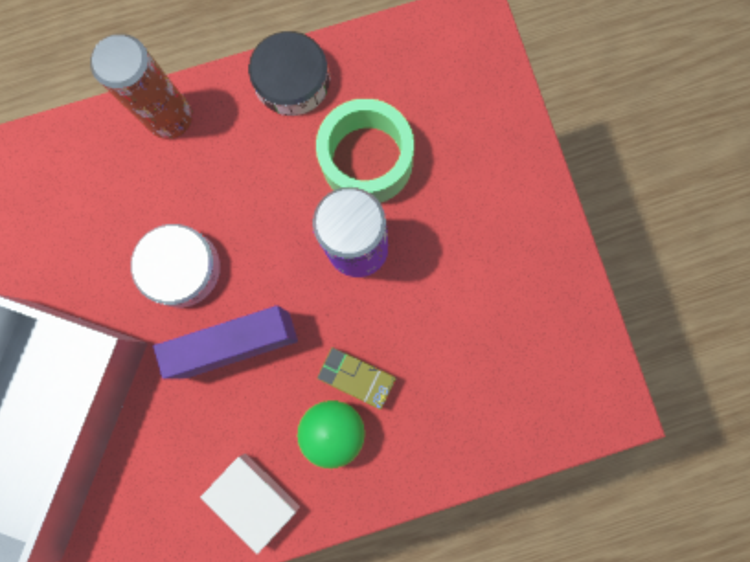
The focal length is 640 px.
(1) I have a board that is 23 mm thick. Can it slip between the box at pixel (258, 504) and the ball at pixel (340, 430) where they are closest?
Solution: yes
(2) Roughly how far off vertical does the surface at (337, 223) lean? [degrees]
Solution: 90
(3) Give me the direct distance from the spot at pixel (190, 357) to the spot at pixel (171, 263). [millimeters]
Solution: 107
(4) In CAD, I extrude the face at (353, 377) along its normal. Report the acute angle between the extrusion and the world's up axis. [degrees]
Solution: 0
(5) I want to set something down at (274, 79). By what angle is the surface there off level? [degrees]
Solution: 0
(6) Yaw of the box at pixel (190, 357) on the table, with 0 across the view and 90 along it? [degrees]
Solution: 18
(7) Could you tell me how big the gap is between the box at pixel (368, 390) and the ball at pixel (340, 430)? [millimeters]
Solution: 10
